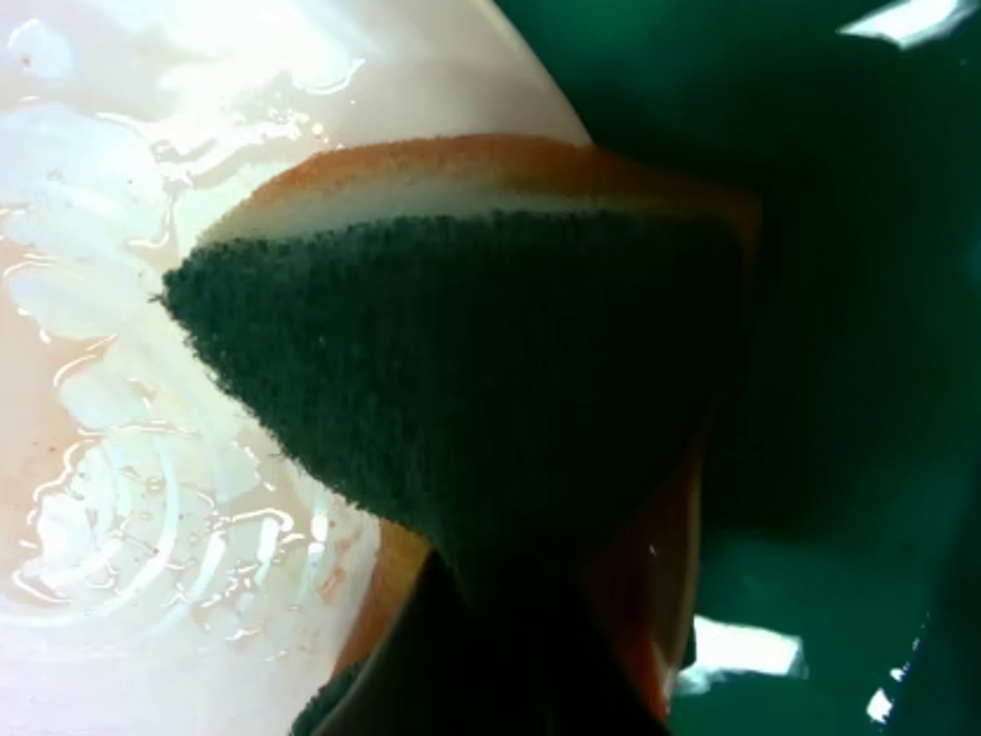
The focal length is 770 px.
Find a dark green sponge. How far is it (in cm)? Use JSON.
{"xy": [469, 360], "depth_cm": 7.3}
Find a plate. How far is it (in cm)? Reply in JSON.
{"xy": [52, 558], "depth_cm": 10.9}
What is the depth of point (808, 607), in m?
0.10
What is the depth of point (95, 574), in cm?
10.9
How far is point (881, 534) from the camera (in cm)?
9.9
